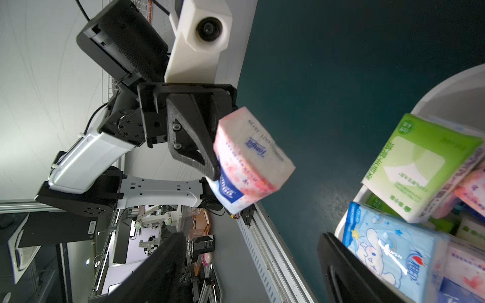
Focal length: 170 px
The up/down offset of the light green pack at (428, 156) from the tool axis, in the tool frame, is 2.1cm up.
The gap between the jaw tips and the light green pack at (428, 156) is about 15.6cm.
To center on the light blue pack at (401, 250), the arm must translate right.
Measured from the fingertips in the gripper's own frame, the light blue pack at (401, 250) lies 12.8cm right, 5.1cm down and 3.3cm forward.
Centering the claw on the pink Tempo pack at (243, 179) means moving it 0.7cm left and 2.7cm up.
